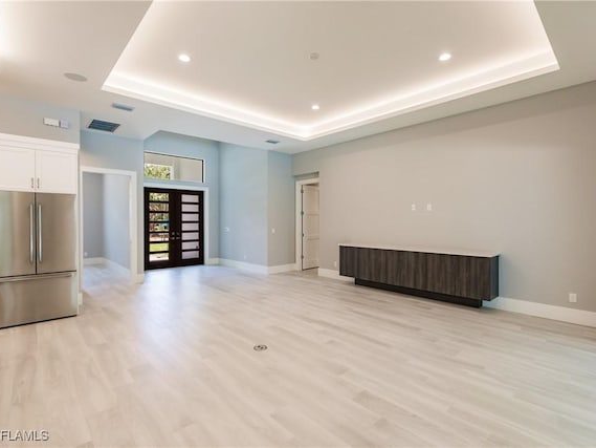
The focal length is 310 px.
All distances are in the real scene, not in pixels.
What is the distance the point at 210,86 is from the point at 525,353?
17.2 feet

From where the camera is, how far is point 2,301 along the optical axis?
413 cm

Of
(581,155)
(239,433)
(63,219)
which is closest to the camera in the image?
(239,433)

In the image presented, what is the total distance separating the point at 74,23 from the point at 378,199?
517cm

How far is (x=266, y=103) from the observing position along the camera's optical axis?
540 cm

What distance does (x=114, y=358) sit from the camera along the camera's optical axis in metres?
3.17

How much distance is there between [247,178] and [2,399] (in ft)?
21.8

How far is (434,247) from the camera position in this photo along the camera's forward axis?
5360mm

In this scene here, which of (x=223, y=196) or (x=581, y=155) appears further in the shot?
(x=223, y=196)

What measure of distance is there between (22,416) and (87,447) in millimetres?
742

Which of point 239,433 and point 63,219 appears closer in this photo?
point 239,433

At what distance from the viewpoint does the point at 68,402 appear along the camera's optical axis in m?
2.42

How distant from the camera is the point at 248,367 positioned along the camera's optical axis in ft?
9.59

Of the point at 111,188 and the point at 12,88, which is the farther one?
the point at 111,188

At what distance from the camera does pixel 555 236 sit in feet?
13.3

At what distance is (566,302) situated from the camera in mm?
3994

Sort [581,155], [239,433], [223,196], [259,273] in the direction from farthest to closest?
[223,196], [259,273], [581,155], [239,433]

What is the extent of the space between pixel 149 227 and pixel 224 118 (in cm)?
478

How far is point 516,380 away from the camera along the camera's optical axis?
2582 mm

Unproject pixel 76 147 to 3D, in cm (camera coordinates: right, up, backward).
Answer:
(-330, 115, -481)

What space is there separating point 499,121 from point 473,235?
5.83 ft

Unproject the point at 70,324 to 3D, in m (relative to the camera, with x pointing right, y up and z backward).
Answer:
(-3.00, -1.33, -4.26)

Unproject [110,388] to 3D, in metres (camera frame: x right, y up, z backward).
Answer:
(-1.52, -1.34, -2.60)
